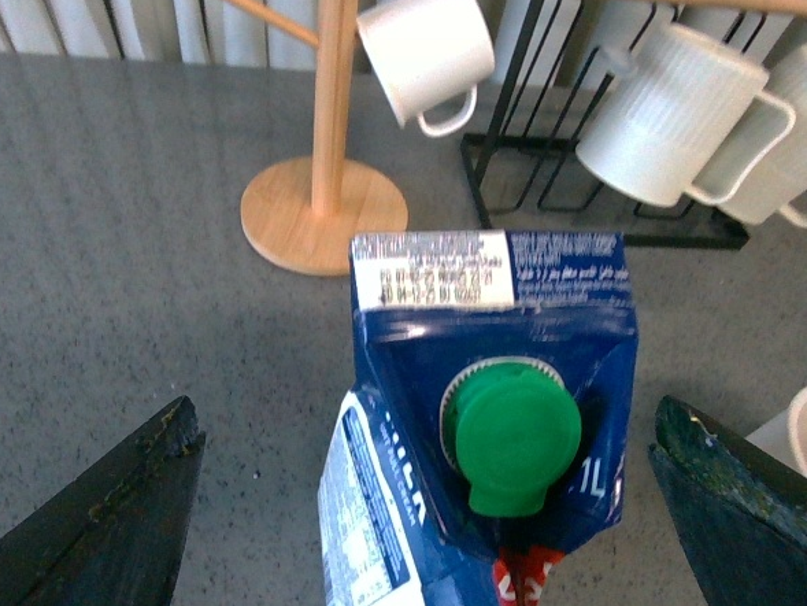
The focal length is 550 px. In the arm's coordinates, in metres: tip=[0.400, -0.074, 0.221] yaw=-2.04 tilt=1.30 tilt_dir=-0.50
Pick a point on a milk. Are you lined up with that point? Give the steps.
Milk: at (491, 405)
Going straight down, the gripper lands at: (397, 459)
Error right in the picture ≈ 0.020 m
Error up in the picture ≈ 0.009 m
Picture right, in the arm's axes = (cos(yaw), sin(yaw)) = (cos(-2.04), sin(-2.04)) = (-0.452, -0.892)
Picture up, in the arm's axes = (-sin(yaw), cos(yaw)) = (0.892, -0.452)
Move = error right * picture right + error up * picture up = 0.020 * (-0.452, -0.892) + 0.009 * (0.892, -0.452) = (-0.001, -0.022) m
Target = tip + move = (0.400, -0.074) + (-0.001, -0.022) = (0.399, -0.096) m
Distance to move = sqrt((-0.001)^2 + (-0.022)^2) = 0.022 m
Lined up (within 0.02 m)? 0.022 >= 0.02, so no
